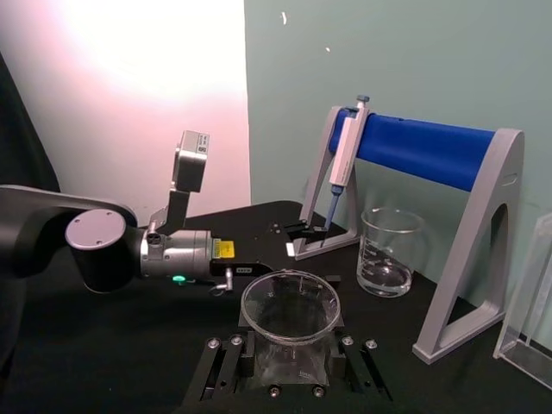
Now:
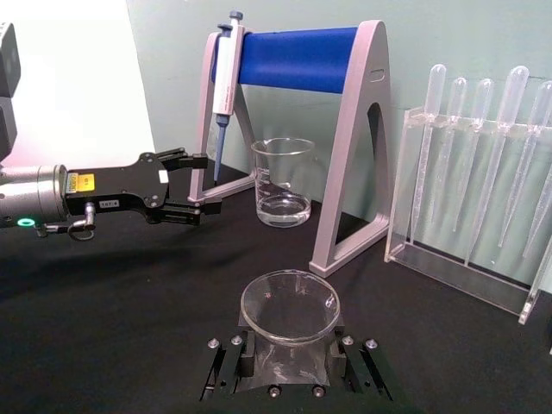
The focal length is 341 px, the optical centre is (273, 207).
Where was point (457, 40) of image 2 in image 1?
out of view
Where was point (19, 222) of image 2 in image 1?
[173, 278]
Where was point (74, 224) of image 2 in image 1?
[217, 287]
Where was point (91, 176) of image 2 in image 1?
[231, 243]
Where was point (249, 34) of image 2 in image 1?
[373, 115]
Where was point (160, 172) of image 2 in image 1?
[288, 244]
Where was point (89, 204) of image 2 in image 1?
[228, 270]
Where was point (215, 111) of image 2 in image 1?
[331, 181]
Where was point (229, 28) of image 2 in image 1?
[356, 110]
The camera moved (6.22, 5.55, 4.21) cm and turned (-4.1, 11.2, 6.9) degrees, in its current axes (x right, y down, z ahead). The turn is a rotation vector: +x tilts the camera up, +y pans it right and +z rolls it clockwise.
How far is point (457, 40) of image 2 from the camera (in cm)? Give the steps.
Match in image 1: out of view, so can't triangulate
Estimated depth ~ 36.1 cm
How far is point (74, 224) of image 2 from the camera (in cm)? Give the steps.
Match in image 1: (217, 287)
Lens distortion: small
With the camera's turn undone = (217, 287) rotated by (4.1, -11.2, -6.9) degrees = (156, 275)
Disparity in x = 156 - 74 = 82 px
Pixels from centre = 156 - 273 = -117 px
Depth = (focal length * move right - pixels from centre * move ahead) / disparity = (341 * 6.22 - (-117) * 4.21) / 82 = (2121.02 - (-492.57)) / 82 = 2613.59 / 82 = 31.9 cm
